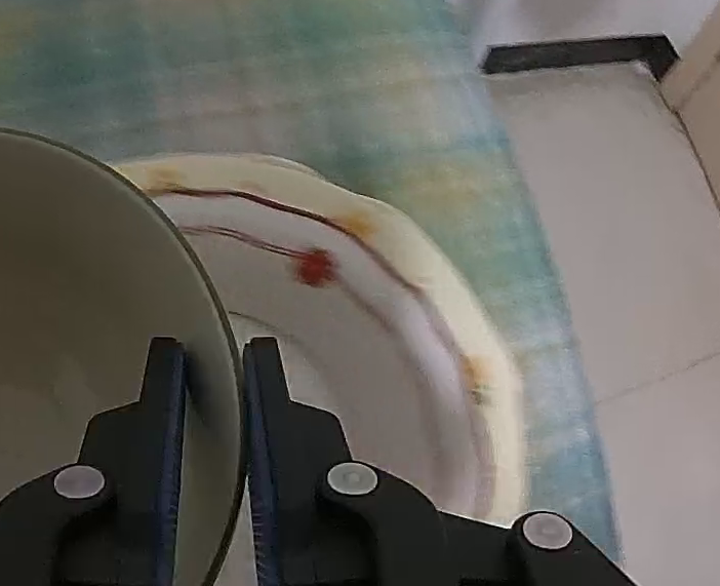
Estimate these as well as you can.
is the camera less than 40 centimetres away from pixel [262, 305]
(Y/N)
Y

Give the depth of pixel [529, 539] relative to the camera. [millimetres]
78 millimetres

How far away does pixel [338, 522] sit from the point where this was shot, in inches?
3.2 inches

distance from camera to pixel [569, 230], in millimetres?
1114 millimetres

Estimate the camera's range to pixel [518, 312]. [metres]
0.256 metres

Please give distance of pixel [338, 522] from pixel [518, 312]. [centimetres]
19.0 centimetres

